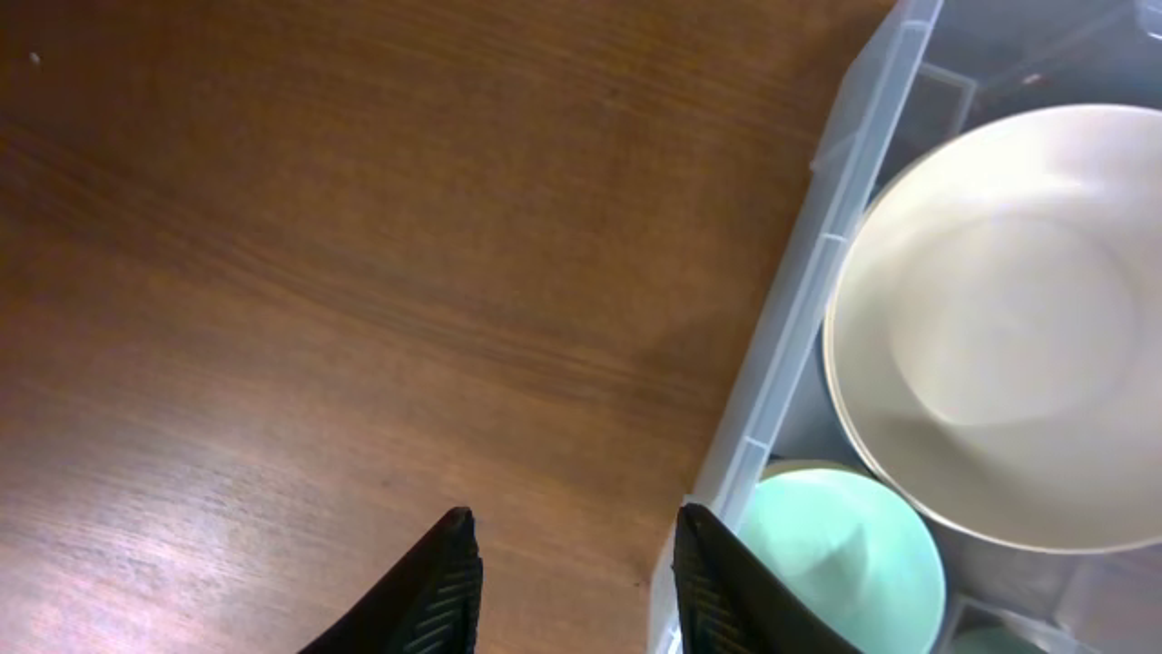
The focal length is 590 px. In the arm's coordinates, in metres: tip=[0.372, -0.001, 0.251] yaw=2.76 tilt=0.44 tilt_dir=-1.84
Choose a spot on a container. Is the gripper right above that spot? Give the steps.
Container: pixel (966, 62)
Going straight down, the gripper lands at: (603, 378)
Gap right in the picture ≈ 0.200 m
Gap up in the picture ≈ 0.181 m
Picture right, in the arm's axes = (cos(yaw), sin(yaw)) = (cos(2.76), sin(2.76)) = (-0.928, 0.372)
Picture up, in the arm's axes = (-sin(yaw), cos(yaw)) = (-0.372, -0.928)
Move = gap right * picture right + gap up * picture up = 0.200 * (-0.928, 0.372) + 0.181 * (-0.372, -0.928) = (-0.253, -0.094) m
Goal = tip + move = (0.372, -0.001) + (-0.253, -0.094) = (0.119, -0.095) m
Distance to move = sqrt((-0.253)^2 + (-0.094)^2) = 0.270 m
Lined up (within 0.02 m)? 0.270 >= 0.02, so no
